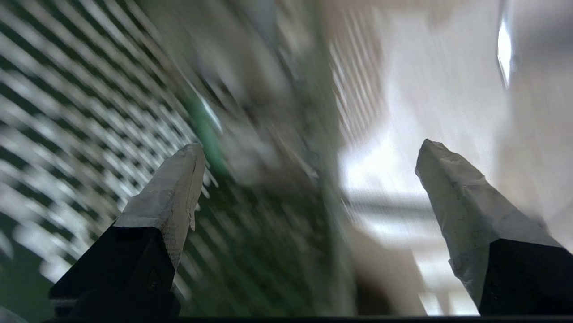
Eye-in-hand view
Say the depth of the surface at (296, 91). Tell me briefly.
About 41.5 cm.
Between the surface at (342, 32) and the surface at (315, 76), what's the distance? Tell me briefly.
6.6 cm or so.
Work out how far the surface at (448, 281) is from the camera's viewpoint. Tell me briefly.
Maybe 54.2 cm.
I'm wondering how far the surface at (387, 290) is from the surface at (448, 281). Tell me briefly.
Approximately 11.7 cm.
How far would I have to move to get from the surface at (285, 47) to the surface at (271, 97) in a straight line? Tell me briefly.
Straight line: 7.2 cm.
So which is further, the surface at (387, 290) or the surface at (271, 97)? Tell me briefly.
Farther: the surface at (387, 290)
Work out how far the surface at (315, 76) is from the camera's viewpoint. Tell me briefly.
Estimated at 40.4 cm.
